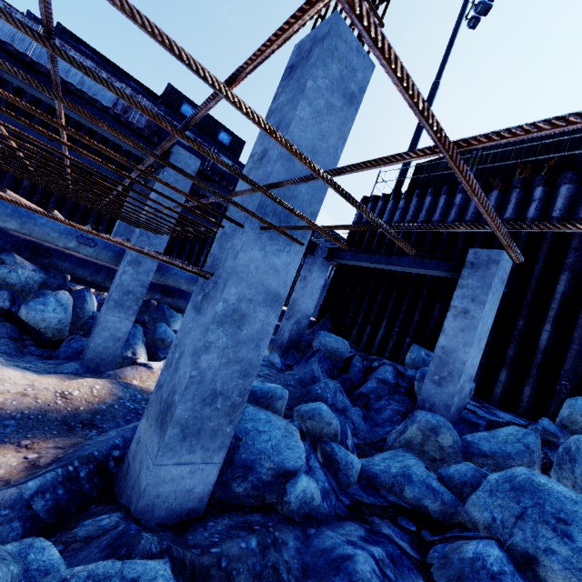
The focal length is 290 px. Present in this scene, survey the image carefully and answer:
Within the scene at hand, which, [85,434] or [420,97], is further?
[85,434]

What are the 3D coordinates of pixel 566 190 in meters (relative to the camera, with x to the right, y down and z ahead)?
(6.77, -2.47, 7.16)

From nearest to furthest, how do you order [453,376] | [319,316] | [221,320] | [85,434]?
1. [221,320]
2. [85,434]
3. [453,376]
4. [319,316]

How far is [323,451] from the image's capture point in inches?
149

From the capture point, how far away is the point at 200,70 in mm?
774

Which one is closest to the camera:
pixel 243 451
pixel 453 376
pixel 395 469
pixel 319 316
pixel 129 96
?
pixel 129 96

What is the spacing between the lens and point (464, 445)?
4.46 meters

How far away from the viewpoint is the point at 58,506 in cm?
220

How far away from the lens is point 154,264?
21.6 ft

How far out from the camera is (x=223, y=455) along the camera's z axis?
2.57 m

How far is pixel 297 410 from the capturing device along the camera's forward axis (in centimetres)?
455

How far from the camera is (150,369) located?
21.2 ft

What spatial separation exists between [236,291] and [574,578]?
3254 mm

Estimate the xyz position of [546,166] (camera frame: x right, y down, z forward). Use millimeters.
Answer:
(7074, -3442, 8070)

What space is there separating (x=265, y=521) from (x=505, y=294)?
25.3ft

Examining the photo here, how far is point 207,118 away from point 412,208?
17.1m

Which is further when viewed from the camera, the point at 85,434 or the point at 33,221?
the point at 33,221

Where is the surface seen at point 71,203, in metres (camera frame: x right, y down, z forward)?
(-9.91, -3.96, 13.13)

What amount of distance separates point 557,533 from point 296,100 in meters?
4.14

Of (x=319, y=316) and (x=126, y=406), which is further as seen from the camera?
(x=319, y=316)

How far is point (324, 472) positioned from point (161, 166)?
678 centimetres

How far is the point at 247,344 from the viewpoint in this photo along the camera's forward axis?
253 cm

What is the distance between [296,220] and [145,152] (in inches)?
53.5
